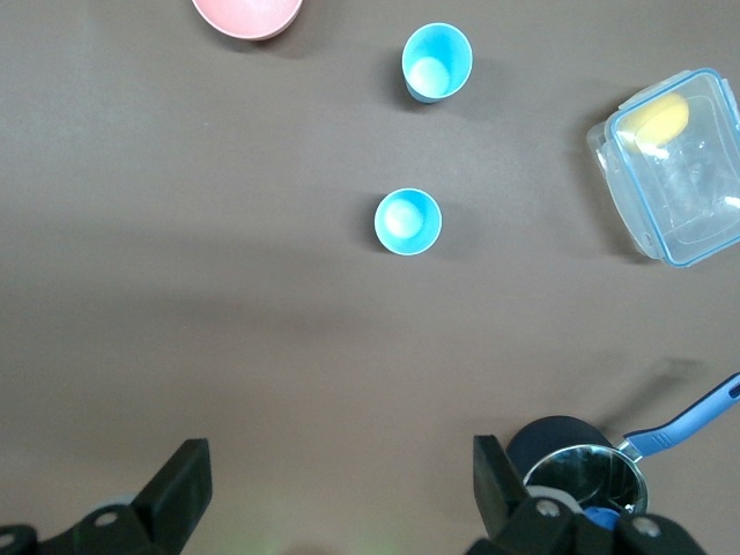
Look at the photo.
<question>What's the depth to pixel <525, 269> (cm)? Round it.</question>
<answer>60 cm</answer>
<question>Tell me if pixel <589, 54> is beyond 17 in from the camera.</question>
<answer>Yes</answer>
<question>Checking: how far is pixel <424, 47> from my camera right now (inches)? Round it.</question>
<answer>21 in</answer>
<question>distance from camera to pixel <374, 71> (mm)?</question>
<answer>559 mm</answer>
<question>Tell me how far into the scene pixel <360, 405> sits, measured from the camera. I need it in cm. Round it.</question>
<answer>64 cm</answer>
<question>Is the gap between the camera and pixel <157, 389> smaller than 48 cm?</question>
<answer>No</answer>
